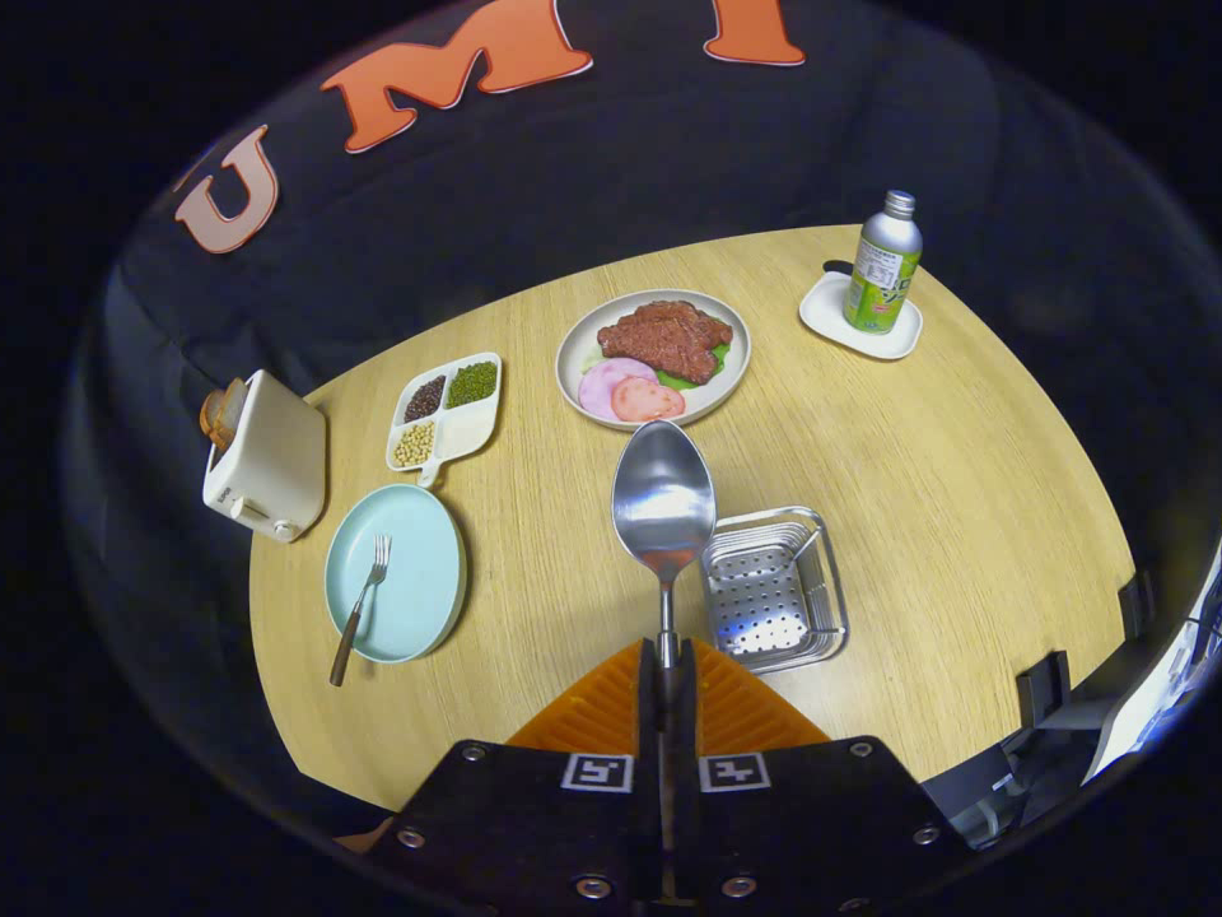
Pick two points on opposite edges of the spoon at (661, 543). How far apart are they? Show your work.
Physical size ~ 3.3 cm
Edges: (632, 554), (712, 527)
Size in pixels = sqrt((712 - 632)**2 + (554 - 527)**2) = 84 px
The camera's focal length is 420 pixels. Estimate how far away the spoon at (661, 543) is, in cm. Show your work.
Depth = focal length * physical size / size in pixels = 420 * 3.3 / 84 = 16.5 cm
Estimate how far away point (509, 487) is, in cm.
39.3
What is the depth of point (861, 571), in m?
0.31
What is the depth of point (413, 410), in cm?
45.8
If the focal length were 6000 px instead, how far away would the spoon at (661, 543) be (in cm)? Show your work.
Depth = focal length * physical size / size in pixels = 6000 * 3.3 / 84 = 235.7 cm
